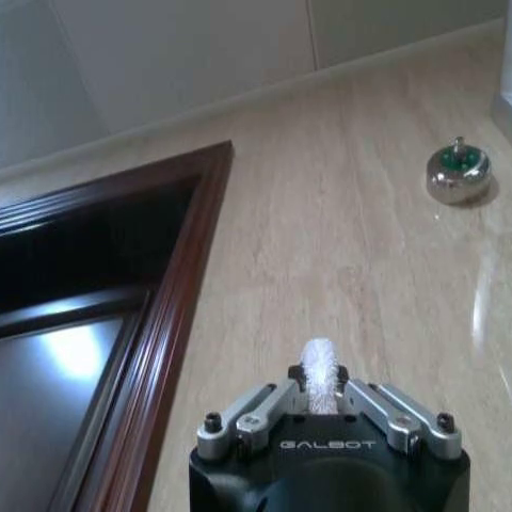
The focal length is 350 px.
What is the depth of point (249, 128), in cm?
84.5
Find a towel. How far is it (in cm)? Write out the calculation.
Position in the image: (319, 363)
Edge pixels: (305, 375), (337, 375)
Span in pixels = 337 - 305 = 32 px
Physical span: about 1.8 cm
Distance = focal length * physical span / span in pixels = 350 * 1.8 / 32 = 19.7 cm
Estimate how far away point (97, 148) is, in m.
0.998
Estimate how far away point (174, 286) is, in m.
0.519
